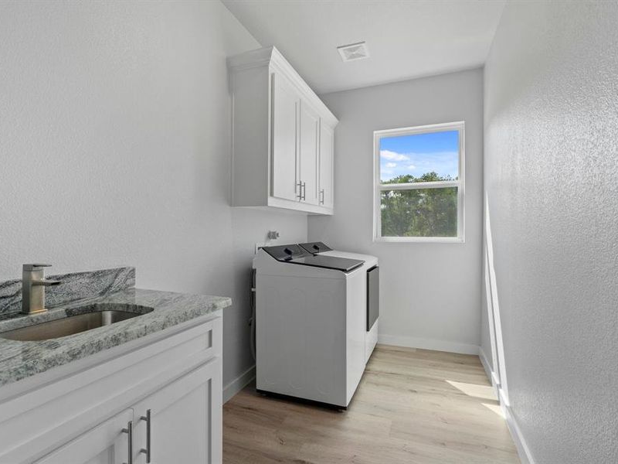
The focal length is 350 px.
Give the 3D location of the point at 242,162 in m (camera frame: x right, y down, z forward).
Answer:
(-0.46, -0.47, 2.40)

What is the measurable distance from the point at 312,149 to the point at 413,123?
3.75 ft

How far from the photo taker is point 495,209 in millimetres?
2596

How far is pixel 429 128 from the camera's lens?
3510 millimetres

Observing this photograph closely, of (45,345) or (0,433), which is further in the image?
(45,345)

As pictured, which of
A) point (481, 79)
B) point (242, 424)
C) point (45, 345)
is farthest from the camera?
point (481, 79)

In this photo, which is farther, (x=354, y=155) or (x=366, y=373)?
(x=354, y=155)

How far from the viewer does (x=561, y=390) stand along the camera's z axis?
1.32 meters

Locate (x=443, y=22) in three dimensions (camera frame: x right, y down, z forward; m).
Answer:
(0.96, -1.51, 2.56)

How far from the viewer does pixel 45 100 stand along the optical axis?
1297 mm

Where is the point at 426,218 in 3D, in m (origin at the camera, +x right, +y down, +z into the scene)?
(1.17, -0.14, 3.55)

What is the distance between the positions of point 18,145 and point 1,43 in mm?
337

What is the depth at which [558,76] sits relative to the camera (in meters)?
1.35

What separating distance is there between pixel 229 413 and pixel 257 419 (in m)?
0.20

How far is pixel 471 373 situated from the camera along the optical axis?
2.93 meters

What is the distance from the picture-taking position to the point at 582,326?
1153 mm

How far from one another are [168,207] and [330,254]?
1.57m

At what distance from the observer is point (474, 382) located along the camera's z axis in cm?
276

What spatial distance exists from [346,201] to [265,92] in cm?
169

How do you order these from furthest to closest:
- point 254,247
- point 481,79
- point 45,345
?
point 481,79
point 254,247
point 45,345

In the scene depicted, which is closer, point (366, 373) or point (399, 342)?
point (366, 373)

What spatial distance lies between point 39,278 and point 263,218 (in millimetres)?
1810

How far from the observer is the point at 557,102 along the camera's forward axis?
136cm
